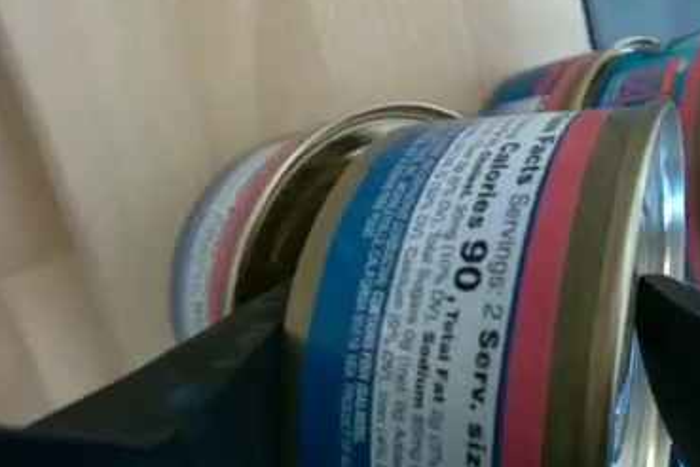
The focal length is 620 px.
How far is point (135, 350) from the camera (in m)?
0.14
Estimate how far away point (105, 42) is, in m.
0.14
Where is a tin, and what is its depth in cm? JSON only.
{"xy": [475, 433], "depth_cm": 7.2}
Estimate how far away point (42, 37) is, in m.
0.13
